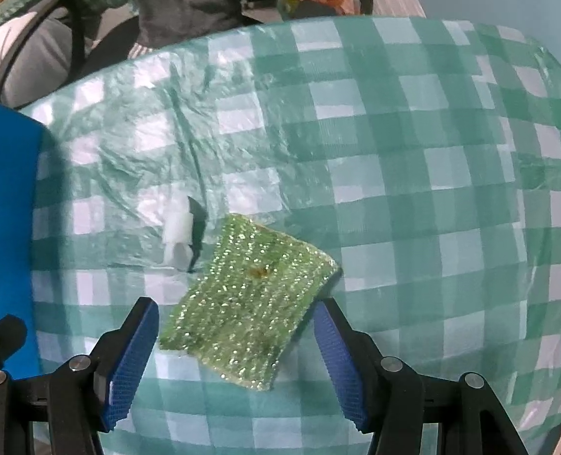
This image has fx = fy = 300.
[request] what depth is the surface at (45, 359) at
[reply] 20.9 centimetres
[request] Can you measure the surface at (227, 367) to the surface at (89, 22)?
[reply] 161.7 centimetres
[request] In this picture, how far from the camera is the surface at (210, 400)?
[reply] 19.4 centimetres
[request] Which is the far one, the surface at (376, 241) or the surface at (44, 113)?
[reply] the surface at (44, 113)
[request] How far back from the lens is the surface at (390, 186)?
[reply] 19.5 centimetres
[request] Is the surface at (227, 367) at a shallower depth than the surface at (89, 22)? Write 1 for yes and 0 for no.
[reply] 1
[request] How far are the surface at (45, 359) and the surface at (44, 113) from each other?
[reply] 25.6 centimetres
